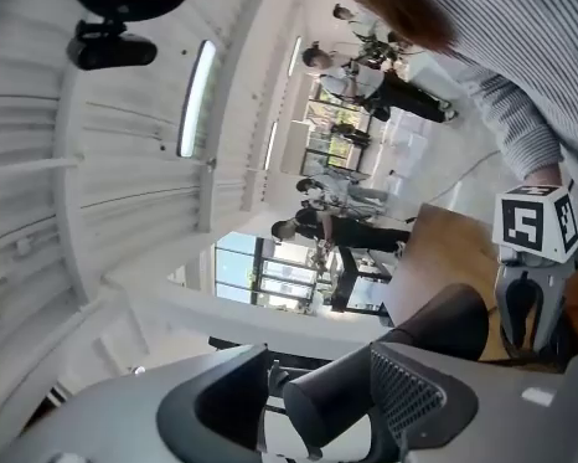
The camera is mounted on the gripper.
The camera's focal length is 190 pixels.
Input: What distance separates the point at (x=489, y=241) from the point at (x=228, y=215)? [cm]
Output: 402.0 centimetres
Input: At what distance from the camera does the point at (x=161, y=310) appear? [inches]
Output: 48.9 inches
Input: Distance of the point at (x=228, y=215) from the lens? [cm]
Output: 392.2 centimetres
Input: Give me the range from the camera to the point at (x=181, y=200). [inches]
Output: 90.8 inches
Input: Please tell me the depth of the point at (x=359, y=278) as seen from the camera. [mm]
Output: 1665 millimetres
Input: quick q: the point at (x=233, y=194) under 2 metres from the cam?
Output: no
